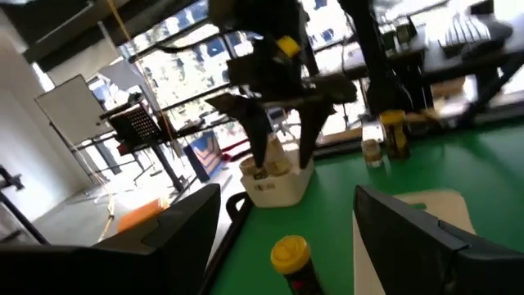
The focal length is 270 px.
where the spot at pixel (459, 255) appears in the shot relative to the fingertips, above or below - Below
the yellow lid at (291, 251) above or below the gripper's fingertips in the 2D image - Below
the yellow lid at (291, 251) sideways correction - Right: 2.3 centimeters
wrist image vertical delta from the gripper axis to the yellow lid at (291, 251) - Down: 17.1 centimeters
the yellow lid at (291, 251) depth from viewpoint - 32.3 centimeters
